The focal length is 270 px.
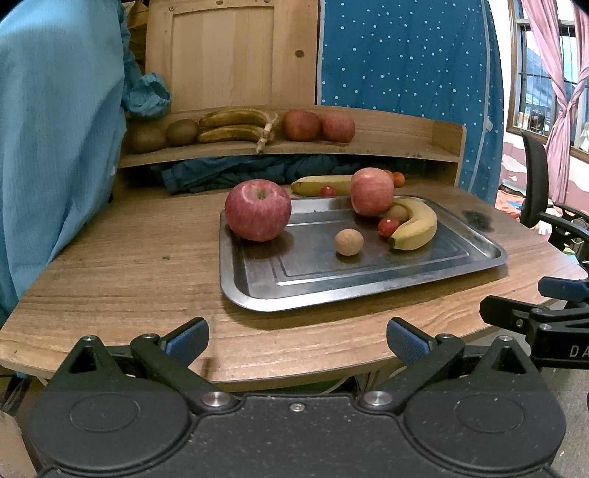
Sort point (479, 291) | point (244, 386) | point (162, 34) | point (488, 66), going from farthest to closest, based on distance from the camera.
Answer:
point (488, 66) > point (162, 34) > point (479, 291) > point (244, 386)

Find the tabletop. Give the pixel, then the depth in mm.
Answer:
(122, 265), 231 mm

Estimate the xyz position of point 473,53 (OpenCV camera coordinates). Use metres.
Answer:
(0.417, -0.474, 0.417)

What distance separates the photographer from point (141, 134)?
0.396 m

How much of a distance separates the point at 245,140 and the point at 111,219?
268mm

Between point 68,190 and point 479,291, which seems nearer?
point 479,291

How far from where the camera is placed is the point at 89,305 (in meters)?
0.178

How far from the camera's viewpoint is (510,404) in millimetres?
44

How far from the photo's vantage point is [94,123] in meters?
0.267

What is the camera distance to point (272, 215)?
0.255m

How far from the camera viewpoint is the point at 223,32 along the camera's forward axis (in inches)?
15.42

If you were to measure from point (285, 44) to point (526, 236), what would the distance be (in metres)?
0.542

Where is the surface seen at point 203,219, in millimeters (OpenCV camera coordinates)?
(-115, -42, 325)

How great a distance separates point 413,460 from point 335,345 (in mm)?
130

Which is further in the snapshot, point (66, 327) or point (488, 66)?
point (488, 66)

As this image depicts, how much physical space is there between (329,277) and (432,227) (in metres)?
0.134

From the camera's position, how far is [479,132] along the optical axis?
0.518m

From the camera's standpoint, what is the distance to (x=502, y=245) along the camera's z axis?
0.940ft
